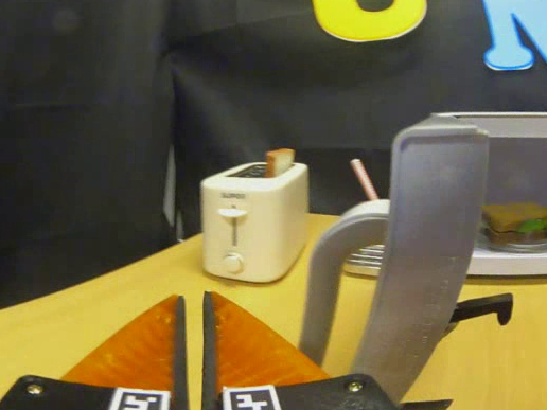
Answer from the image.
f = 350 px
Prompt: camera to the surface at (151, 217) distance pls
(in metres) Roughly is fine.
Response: About 0.92 metres from the camera.

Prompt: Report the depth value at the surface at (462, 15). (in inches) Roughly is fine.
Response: Depth: 22 inches.

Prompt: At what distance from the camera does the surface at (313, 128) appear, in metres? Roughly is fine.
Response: It's 0.79 metres away.

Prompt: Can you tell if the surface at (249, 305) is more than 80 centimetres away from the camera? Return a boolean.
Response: False

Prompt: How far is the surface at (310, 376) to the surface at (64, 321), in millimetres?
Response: About 368 millimetres apart.

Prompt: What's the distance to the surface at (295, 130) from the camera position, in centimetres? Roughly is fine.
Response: Maybe 81 centimetres.

